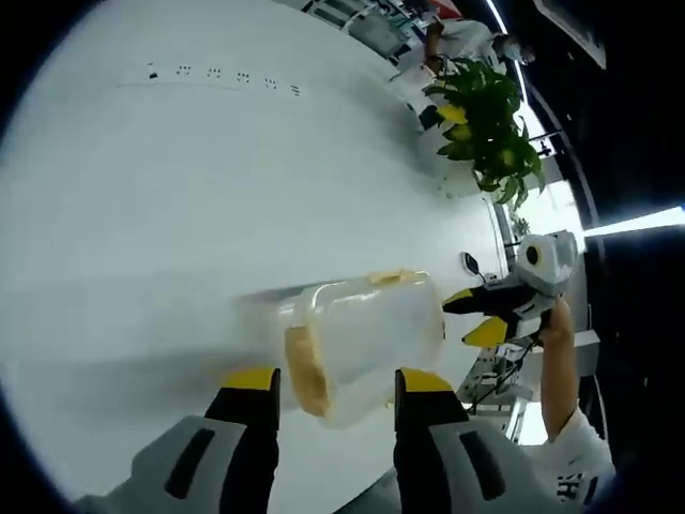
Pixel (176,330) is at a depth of 13.2cm.
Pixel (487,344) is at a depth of 18.3cm.
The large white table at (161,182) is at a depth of 13.7cm.
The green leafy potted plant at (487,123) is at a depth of 30.5cm.
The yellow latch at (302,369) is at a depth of 13.1cm.
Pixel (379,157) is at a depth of 36.0cm.
